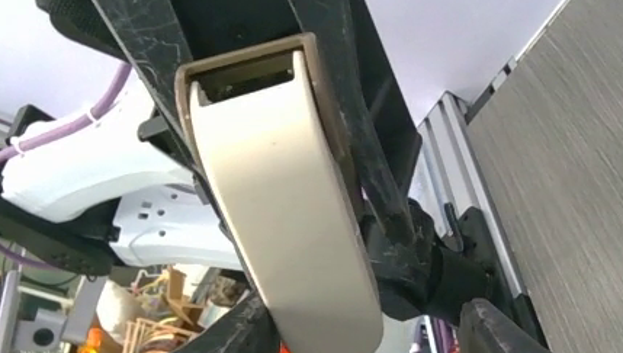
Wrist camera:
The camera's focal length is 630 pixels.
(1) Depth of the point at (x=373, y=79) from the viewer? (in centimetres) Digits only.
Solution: 20.9
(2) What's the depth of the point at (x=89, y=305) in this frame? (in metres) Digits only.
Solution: 0.795
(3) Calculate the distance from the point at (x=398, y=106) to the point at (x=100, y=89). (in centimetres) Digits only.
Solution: 57.8
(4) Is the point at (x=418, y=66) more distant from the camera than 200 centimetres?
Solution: nope
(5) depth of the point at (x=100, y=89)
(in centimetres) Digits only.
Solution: 72.8
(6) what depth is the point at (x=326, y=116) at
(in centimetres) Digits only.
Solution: 12.2
